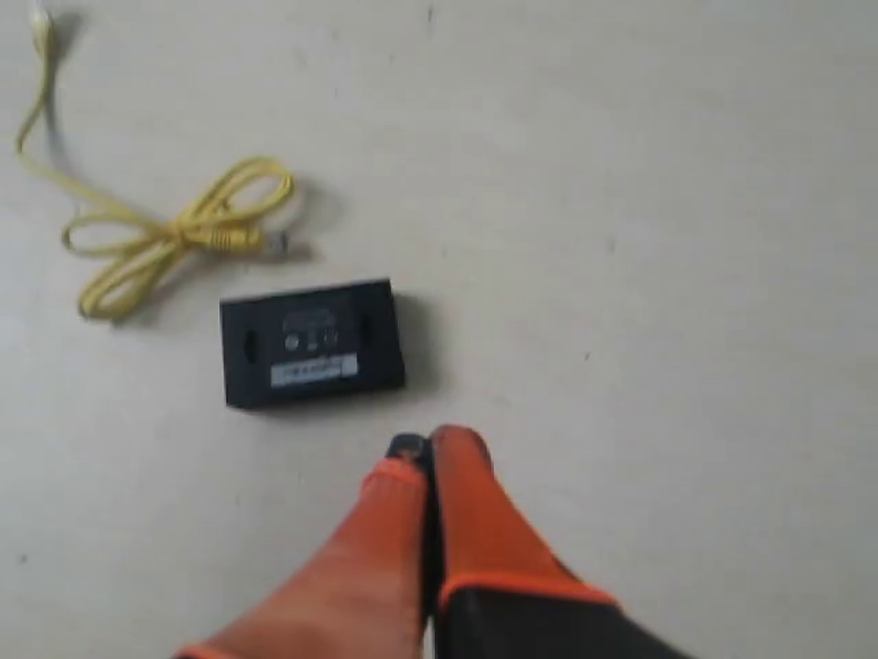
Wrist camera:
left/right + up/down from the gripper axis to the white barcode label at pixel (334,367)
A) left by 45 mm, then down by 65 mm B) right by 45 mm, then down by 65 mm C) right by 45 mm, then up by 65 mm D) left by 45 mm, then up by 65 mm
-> A
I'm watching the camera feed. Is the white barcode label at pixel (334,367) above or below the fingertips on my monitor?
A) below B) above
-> B
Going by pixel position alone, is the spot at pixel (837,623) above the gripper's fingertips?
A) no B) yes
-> A
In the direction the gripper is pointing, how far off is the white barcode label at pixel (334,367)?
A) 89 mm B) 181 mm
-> B
